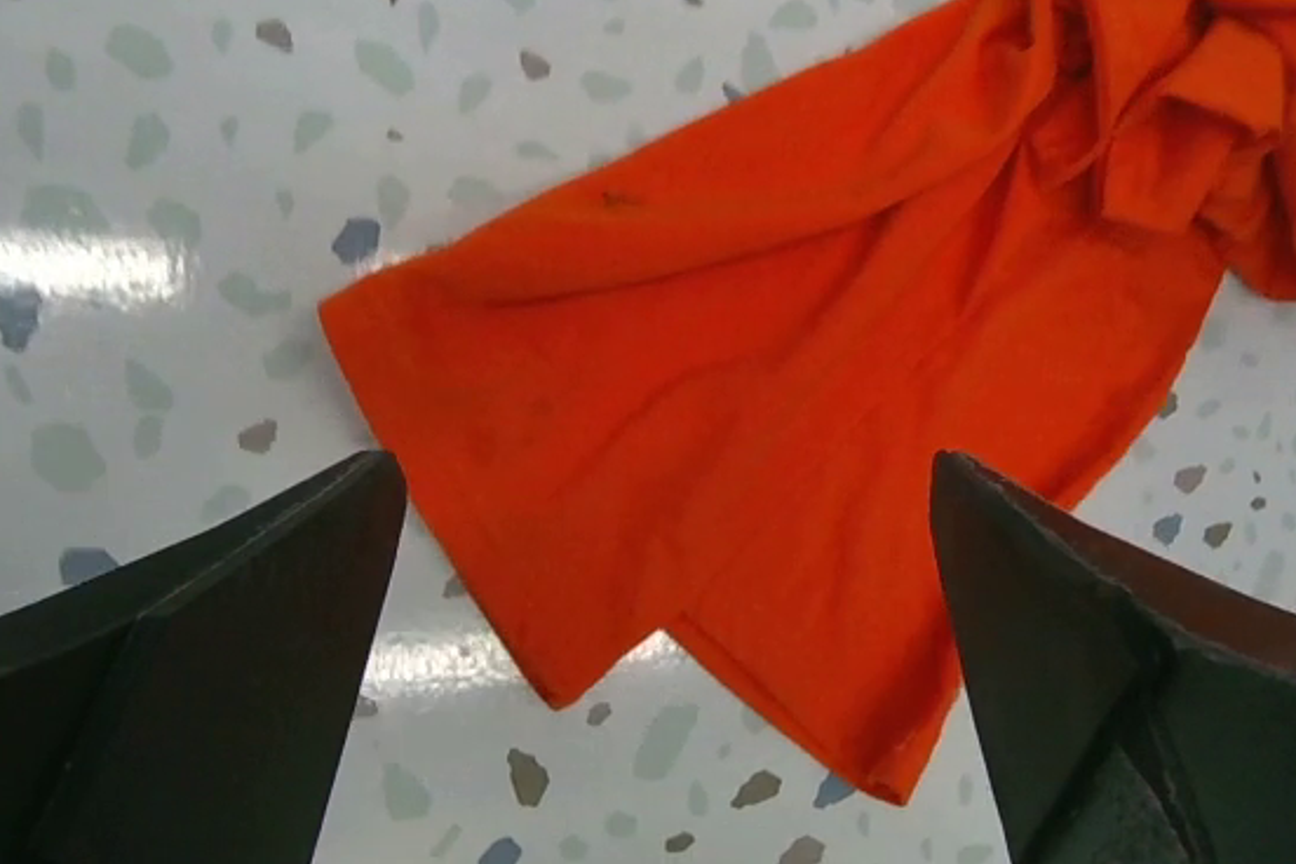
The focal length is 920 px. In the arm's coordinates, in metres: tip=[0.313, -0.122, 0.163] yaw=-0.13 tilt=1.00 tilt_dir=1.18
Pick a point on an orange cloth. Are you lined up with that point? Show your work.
Orange cloth: pixel (667, 395)
Spot straight below the gripper: (501, 445)
Gap right in the image ≈ 0.054 m
Gap up in the image ≈ 0.016 m
Image right, in the arm's axes = (cos(yaw), sin(yaw)) = (cos(-0.13), sin(-0.13)) = (0.992, -0.130)
Image up, in the arm's axes = (-sin(yaw), cos(yaw)) = (0.130, 0.992)
Move = gap right × image right + gap up × image up = 0.054 × (0.992, -0.130) + 0.016 × (0.130, 0.992) = (0.056, 0.009) m
Target = tip + move = (0.313, -0.122) + (0.056, 0.009) = (0.369, -0.113) m
Distance to move = √(0.056² + 0.009²) = 0.057 m
Lined up (within 0.02 m)? 0.057 ≥ 0.02, so no
